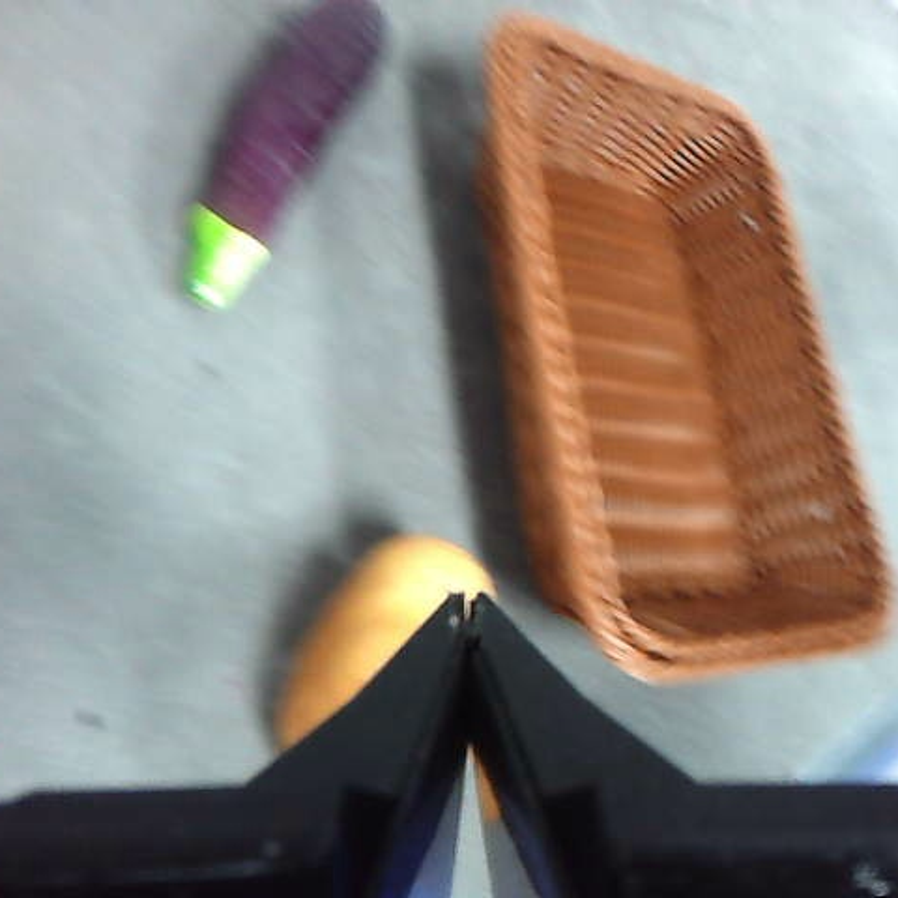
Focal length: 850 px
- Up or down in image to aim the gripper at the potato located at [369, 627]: Down
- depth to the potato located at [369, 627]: 25.9 cm
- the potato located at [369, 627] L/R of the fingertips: Left
